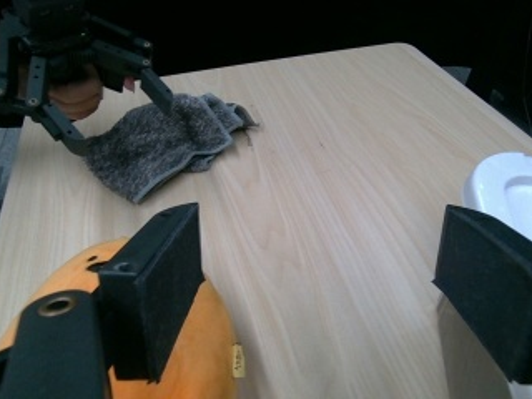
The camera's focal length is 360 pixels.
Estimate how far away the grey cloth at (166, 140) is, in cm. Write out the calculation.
Real size ≈ 17.1 cm
Edge pixels: (95, 175), (239, 105)
Size in pixels = √((239 - 95)² + (175 - 105)²) = 160 px
Depth = focal length · real size / size in pixels = 360 · 17.1 / 160 = 38.5 cm
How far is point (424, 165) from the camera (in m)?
0.41
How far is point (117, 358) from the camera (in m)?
0.07
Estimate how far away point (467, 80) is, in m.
1.59
